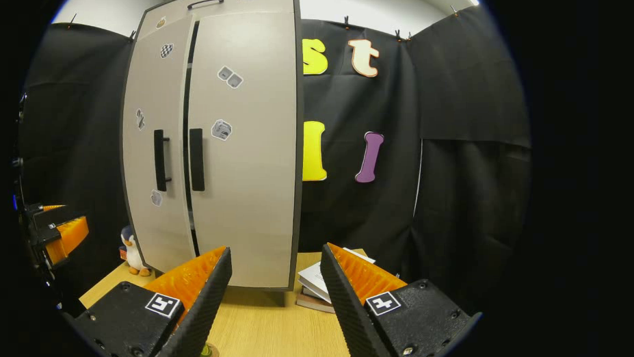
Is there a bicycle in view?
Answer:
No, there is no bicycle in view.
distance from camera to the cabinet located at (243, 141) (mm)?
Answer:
360 mm
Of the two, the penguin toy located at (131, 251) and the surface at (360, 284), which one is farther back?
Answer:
The penguin toy located at (131, 251)
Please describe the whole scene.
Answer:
A pale two-door cabinet with dark handles and several stickers stands on a light wooden surface, with a penguin toy on one side and some books on the other. Black cloth hangs behind it with colourful letter shapes on it. The gripper's orange and black fingers reach in from the bottom of the view.
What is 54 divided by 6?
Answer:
It is nine.
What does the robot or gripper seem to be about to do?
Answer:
It seems to be approaching the cabinet, perhaps to open its doors.
